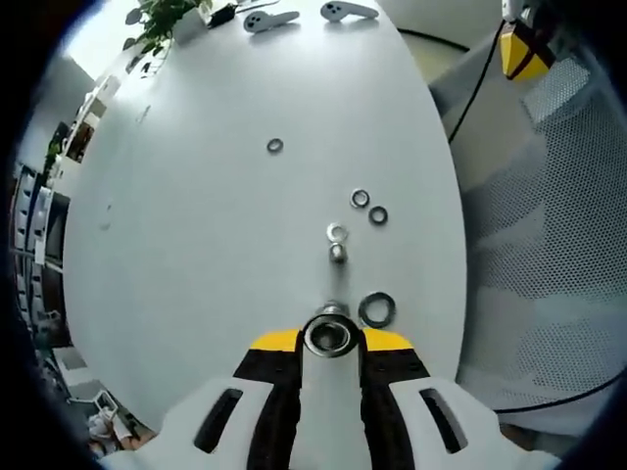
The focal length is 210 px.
distance from camera to the threaded stud @ <338, 252>?
Answer:
19.1 centimetres
Quick one: depth of point <186, 368>?
Answer:
18.7 centimetres
How far is the white bench @ <196, 245> away from the bright washer @ <337, 232>?
Answer:
16.3 centimetres
Could you check if the bright washer @ <337, 232> is closer to the camera than 36 centimetres? Answer yes or no.
Answer:
yes
